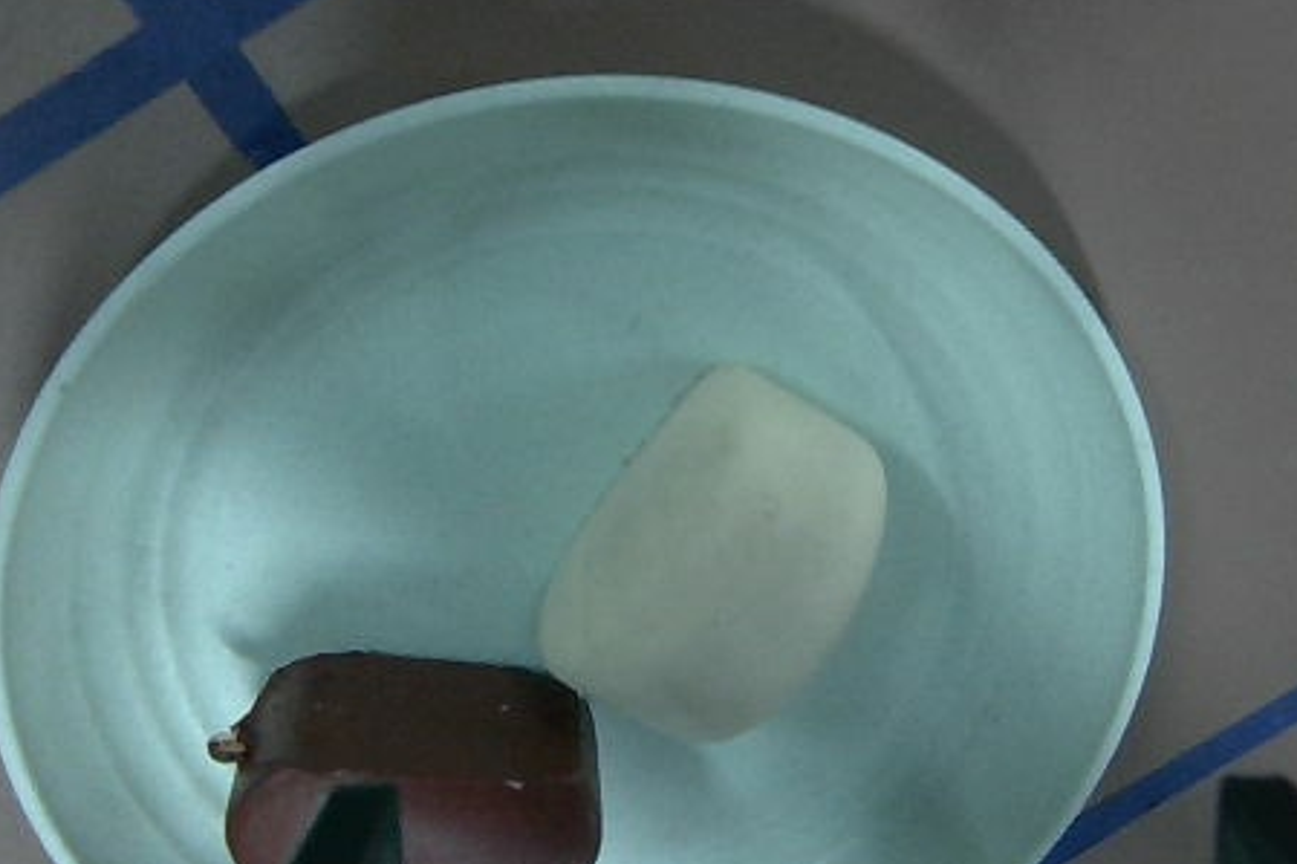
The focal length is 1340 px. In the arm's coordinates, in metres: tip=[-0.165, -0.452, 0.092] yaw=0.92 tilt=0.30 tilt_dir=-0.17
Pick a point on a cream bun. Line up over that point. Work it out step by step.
Cream bun: at (717, 556)
Spot straight below the gripper: (701, 503)
Gap right in the image: about 0.002 m
Gap up in the image: about -0.008 m
Image right, in the arm's axes = (cos(yaw), sin(yaw)) = (cos(0.92), sin(0.92)) = (0.606, 0.796)
Image up, in the arm's axes = (-sin(yaw), cos(yaw)) = (-0.796, 0.606)
Move = gap right * image right + gap up * image up = 0.002 * (0.606, 0.796) + (-0.008) * (-0.796, 0.606) = (0.008, -0.003) m
Goal = tip + move = (-0.165, -0.452) + (0.008, -0.003) = (-0.157, -0.455) m
Distance to move = sqrt(0.008^2 + (-0.003)^2) = 0.009 m
Lined up already (within 0.02 m)? 0.009 < 0.02, so yes
